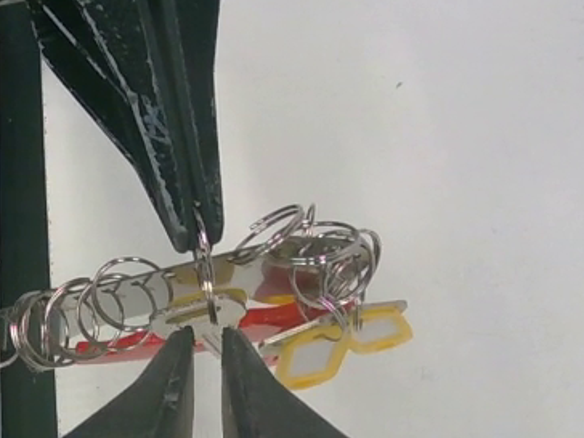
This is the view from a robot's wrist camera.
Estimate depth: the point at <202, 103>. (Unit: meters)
0.146
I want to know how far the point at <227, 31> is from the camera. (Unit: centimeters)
50.4
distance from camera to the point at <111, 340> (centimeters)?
16.5
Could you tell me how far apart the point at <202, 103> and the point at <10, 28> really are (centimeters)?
40.7
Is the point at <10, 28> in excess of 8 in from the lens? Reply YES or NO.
YES
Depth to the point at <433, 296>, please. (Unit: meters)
0.421
